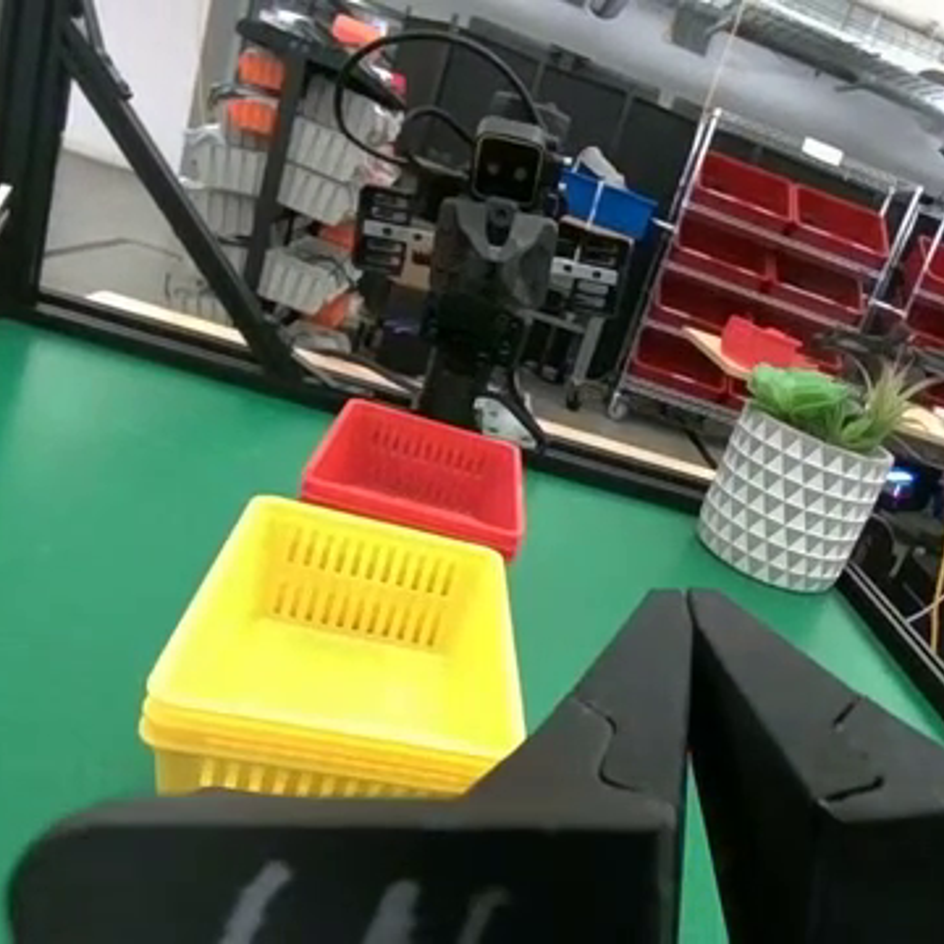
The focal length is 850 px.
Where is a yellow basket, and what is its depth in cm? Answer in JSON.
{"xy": [336, 672], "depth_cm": 35.5}
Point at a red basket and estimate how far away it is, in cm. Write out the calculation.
Position in the image: (743, 192)
Opposite edges: (700, 175), (793, 210)
Apparent size = √((793 − 700)² + (210 − 175)²) = 99 px
Actual size ≈ 45.5 cm
Distance = focal length × actual size ÷ apparent size = 850 × 45.5 ÷ 99 = 390.7 cm
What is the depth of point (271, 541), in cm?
35.8
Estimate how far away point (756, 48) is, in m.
4.330
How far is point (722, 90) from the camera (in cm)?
431.5
